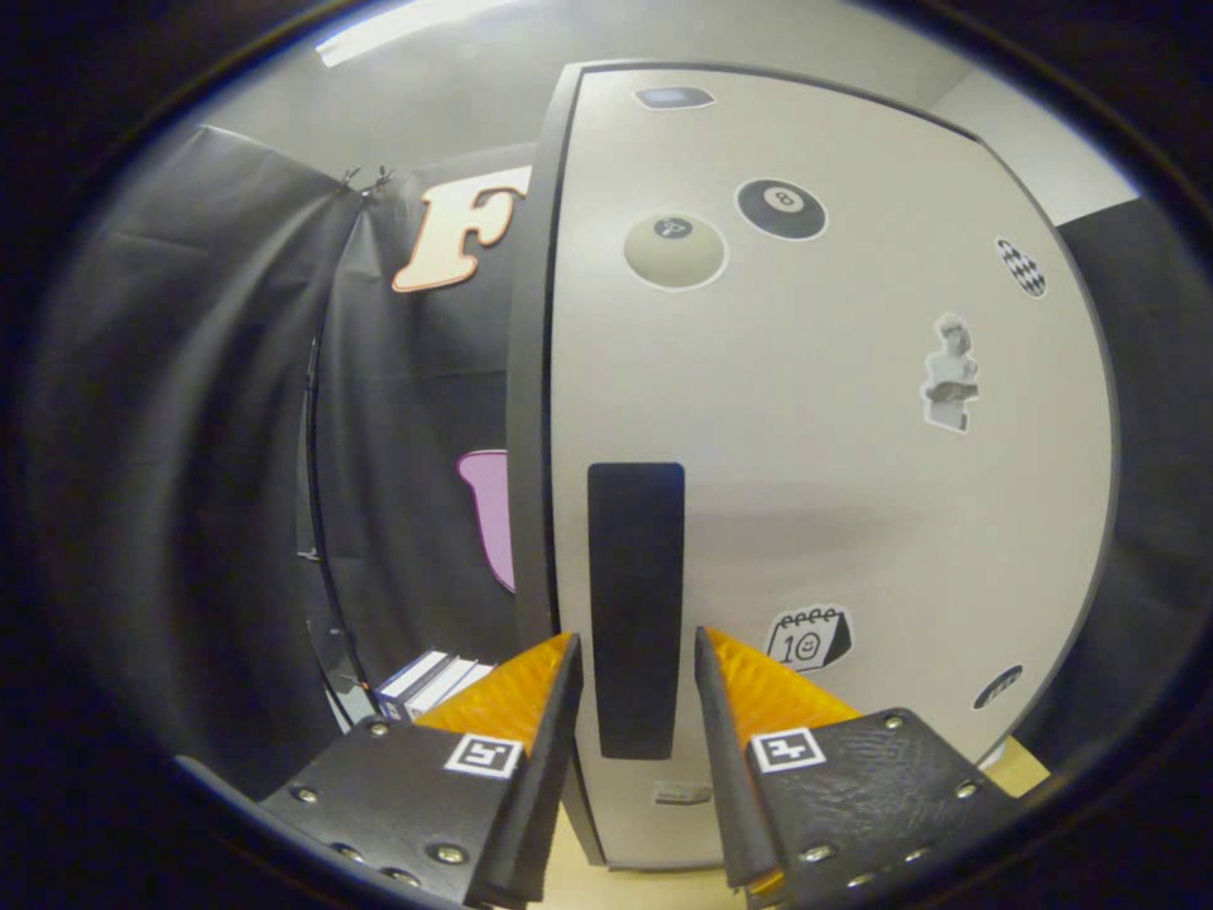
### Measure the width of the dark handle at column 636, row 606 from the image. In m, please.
0.034 meters

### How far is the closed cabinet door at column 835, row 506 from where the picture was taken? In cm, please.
15.0 centimeters

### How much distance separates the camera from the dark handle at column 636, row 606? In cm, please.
14.7 centimeters

